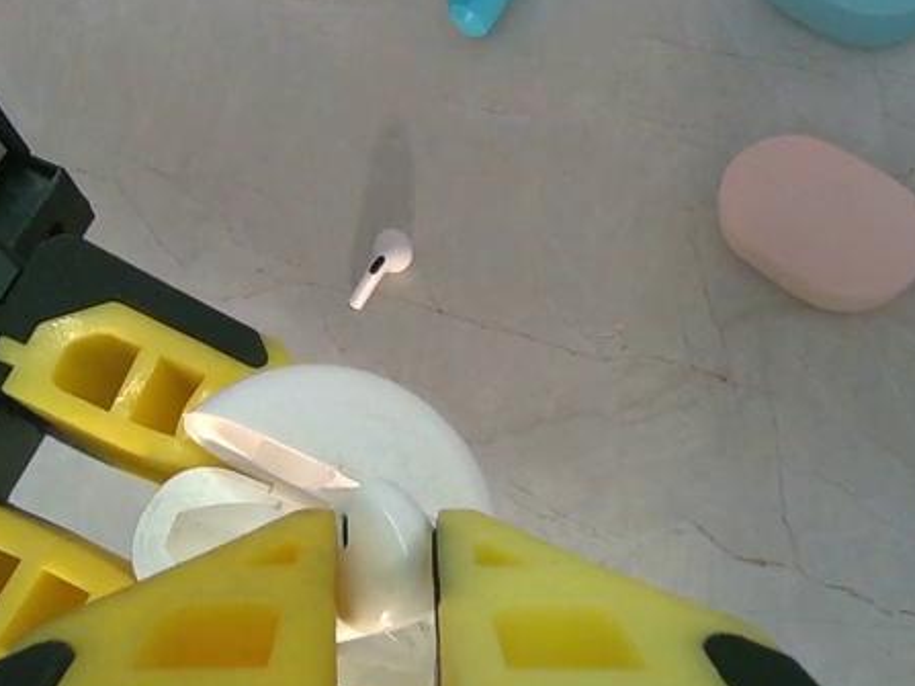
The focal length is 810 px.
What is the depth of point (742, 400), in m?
0.25
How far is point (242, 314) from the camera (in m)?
0.32
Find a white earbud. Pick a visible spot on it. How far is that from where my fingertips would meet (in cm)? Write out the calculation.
Where the fingertips would meet: at (386, 556), depth ~ 9.3 cm
White earbud: at (394, 254), depth ~ 29.2 cm
Forward = object depth - fingertip depth = 29.2 - 9.3 = 19.9 cm
Right of the fingertips ~ 0.6 cm
Down from the fingertips ~ -3.4 cm
Distance = sqrt(forward**2 + right**2 + down**2) = sqrt(19.9**2 + 0.6**2 + (-3.4)**2) = 20.2 cm
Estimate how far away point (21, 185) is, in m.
0.15
